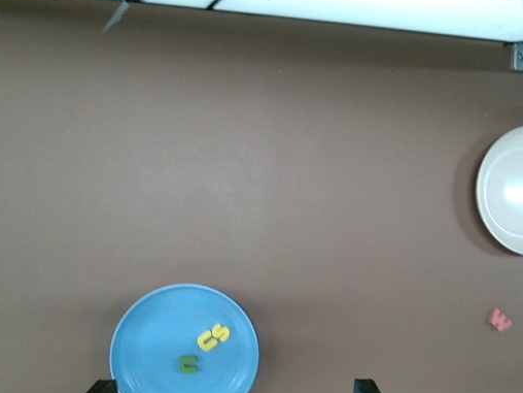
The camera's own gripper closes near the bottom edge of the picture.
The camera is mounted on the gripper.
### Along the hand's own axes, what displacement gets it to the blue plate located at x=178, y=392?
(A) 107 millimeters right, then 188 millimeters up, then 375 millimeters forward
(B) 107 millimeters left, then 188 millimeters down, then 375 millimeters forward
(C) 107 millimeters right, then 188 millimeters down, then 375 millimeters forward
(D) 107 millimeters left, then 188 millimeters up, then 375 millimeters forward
(B) 107 millimeters left, then 188 millimeters down, then 375 millimeters forward

